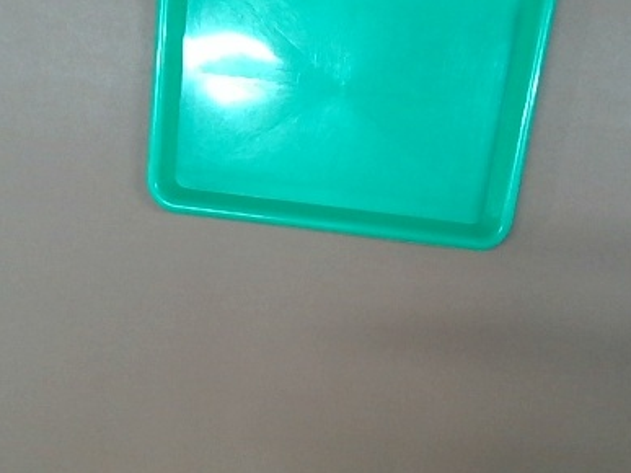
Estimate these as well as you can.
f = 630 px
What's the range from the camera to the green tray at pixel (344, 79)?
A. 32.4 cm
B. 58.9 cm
B.
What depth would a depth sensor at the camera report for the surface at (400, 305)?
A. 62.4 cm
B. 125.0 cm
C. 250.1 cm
A.
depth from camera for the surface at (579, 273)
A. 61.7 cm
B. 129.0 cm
A.
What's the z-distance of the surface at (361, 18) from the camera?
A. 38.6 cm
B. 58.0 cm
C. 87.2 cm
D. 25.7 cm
B.
